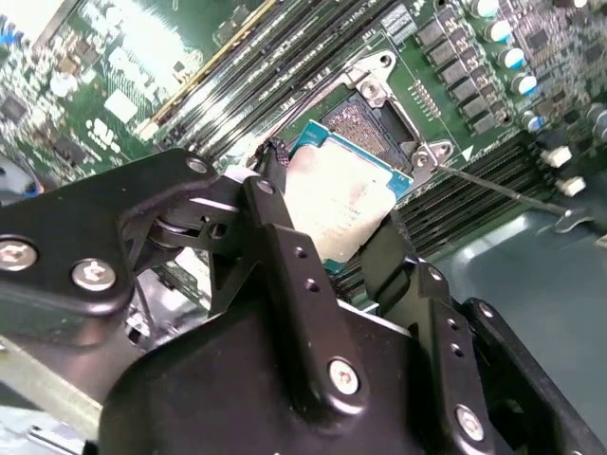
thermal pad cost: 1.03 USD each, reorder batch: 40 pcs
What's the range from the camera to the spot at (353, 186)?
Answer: Close to 14.4 cm.
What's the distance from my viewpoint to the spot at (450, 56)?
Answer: I'd estimate 16.7 cm.
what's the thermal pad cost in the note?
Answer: The thermal pad cost is 1.03 USD each.
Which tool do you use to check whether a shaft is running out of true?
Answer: A dial indicator
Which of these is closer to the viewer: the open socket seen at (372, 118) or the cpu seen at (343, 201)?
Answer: It looks like the cpu is nearer.
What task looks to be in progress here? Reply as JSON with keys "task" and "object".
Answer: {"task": "installing or removing a processor", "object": "CPU"}
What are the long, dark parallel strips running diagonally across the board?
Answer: Memory (RAM) slots
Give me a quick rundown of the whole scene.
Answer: A black robotic gripper is in the foreground, reaching over a green circuit board. Its jaws are around a chip with a silvery metal top, next to a metal-framed socket. Long dark memory slots run diagonally on both sides of the socket, with capacitors and other small parts around them.
